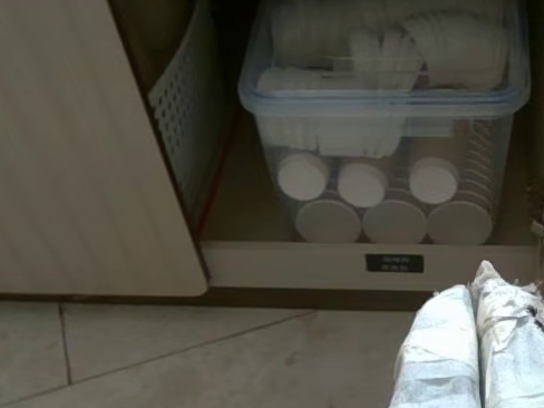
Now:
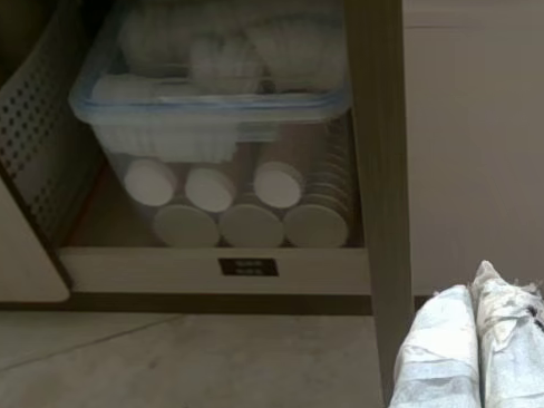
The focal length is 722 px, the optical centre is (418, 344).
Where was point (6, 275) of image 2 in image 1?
[146, 269]
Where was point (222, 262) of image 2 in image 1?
[369, 258]
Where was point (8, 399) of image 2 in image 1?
[147, 394]
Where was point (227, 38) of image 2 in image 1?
[385, 32]
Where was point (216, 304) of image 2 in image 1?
[348, 301]
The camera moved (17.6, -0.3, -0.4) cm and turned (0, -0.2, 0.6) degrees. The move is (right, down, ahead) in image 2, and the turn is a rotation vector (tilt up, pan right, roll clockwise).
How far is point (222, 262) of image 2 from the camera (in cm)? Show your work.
Match in image 1: (369, 258)
Lens distortion: small
Without the rotation = (369, 258) rotated by (0, 0.2, -0.6) degrees = (371, 259)
Shift in x = 371 - 222 = 149 px
Pixels from centre = 371 - 418 = -47 px
Depth = (focal length * move right - pixels from centre * move ahead) / shift = (722 * 17.6 - (-47) * (-0.4)) / 149 = (12707.2 - 18.8) / 149 = 12688.4 / 149 = 85.2 cm
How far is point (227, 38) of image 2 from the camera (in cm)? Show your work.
Match in image 1: (385, 32)
Lens distortion: small
Without the rotation = (385, 32) rotated by (0, 0.2, -0.6) degrees = (384, 32)
Shift in x = 384 - 227 = 157 px
Pixels from centre = 384 - 418 = -34 px
Depth = (focal length * move right - pixels from centre * move ahead) / shift = (722 * 17.6 - (-34) * (-0.4)) / 157 = (12707.2 - 13.6) / 157 = 12693.6 / 157 = 80.9 cm
